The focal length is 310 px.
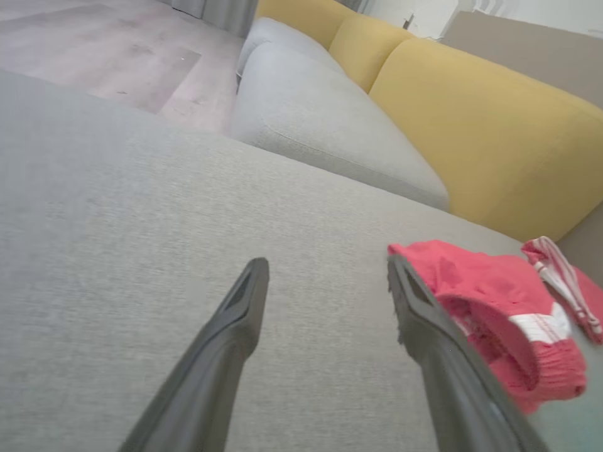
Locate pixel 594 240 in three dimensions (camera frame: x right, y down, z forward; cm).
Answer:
(79.2, 3.8, 74.7)

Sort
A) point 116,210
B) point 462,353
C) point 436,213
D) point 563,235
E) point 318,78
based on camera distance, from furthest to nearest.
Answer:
point 318,78
point 563,235
point 436,213
point 116,210
point 462,353

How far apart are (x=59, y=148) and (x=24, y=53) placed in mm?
1367

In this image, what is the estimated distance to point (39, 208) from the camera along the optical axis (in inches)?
8.44

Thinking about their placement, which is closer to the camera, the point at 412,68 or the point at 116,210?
the point at 116,210

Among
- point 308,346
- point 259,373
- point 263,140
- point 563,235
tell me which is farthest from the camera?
point 563,235

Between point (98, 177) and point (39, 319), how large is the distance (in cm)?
13.2

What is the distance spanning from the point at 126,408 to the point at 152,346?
0.107ft

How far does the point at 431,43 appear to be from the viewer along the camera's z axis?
1.29 m

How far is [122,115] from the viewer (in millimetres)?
360

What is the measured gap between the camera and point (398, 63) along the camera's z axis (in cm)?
141.9

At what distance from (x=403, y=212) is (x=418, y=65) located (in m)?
1.09

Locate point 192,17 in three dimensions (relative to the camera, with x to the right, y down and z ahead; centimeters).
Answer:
(-104.8, -201.3, 307.7)

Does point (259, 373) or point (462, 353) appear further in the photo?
point (259, 373)

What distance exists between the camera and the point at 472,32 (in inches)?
57.42

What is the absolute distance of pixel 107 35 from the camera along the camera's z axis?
1.70 metres

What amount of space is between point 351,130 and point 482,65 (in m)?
0.57

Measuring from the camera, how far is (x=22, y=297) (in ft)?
0.55

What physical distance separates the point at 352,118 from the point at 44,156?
715 millimetres

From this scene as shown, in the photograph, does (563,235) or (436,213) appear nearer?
(436,213)

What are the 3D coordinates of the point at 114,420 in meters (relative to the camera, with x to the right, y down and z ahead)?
(-0.088, 0.092, 0.144)

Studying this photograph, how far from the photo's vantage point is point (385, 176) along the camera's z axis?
709 millimetres

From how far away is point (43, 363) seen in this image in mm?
150
